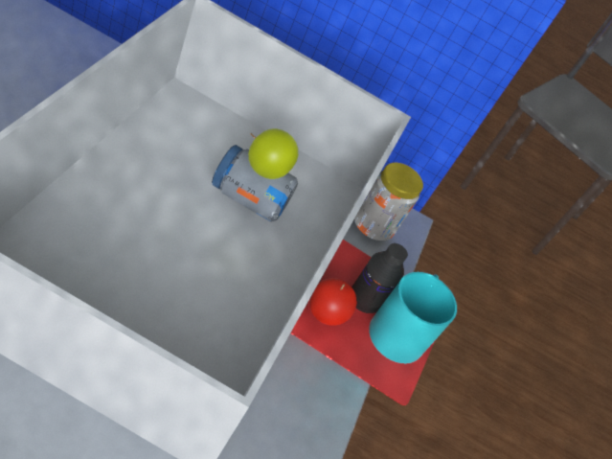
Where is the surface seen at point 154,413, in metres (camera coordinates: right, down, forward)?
(-0.165, 0.200, 0.787)

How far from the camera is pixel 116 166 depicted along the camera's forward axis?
1081 millimetres

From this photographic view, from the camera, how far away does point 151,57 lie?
1.11 m

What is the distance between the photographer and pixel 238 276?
1.03 meters

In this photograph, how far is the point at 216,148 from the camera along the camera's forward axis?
3.884 ft

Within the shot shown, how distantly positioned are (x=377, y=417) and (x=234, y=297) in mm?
1162

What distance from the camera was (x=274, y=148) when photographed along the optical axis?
3.310ft

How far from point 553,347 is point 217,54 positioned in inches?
69.29

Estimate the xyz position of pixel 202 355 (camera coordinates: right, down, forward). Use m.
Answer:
(-0.133, 0.161, 0.924)

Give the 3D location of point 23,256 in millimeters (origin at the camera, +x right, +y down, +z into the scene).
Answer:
(-362, 34, 927)

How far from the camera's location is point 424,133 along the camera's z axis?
1501 mm

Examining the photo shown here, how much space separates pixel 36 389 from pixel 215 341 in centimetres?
22.4

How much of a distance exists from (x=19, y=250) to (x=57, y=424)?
0.24 meters

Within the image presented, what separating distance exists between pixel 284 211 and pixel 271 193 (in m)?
0.09

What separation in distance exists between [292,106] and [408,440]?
1.18 metres

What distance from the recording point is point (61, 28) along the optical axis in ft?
4.09

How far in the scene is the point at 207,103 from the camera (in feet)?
4.09

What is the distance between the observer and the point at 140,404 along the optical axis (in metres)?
0.79
